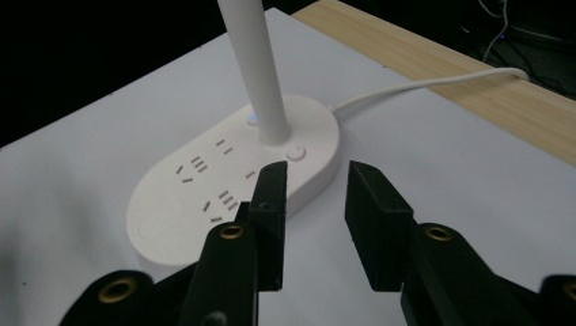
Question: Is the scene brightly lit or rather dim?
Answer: The scene is rather dim, with very dark areas in the background.

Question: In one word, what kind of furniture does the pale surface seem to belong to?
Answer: Table

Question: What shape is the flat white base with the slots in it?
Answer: A long rounded oval

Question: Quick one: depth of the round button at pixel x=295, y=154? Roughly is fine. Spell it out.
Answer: Two hundred twenty-three millimetres

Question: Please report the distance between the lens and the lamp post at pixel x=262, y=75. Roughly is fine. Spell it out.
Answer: One hundred eighty-one millimetres

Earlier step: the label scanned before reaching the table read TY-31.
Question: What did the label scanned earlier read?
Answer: The label scanned earlier read TY-31.

